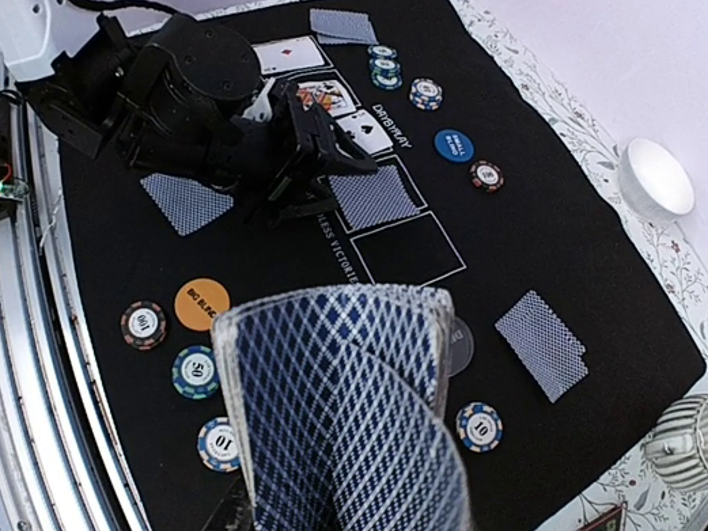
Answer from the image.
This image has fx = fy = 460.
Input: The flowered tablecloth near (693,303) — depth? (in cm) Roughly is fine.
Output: 49
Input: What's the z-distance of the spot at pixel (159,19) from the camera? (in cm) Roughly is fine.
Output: 58
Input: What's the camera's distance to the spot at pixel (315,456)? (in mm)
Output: 68
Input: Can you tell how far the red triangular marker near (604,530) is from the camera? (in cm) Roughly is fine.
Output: 35
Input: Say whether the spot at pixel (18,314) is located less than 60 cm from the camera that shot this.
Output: Yes
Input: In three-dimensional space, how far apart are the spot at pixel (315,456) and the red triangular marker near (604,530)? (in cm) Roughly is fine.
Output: 43
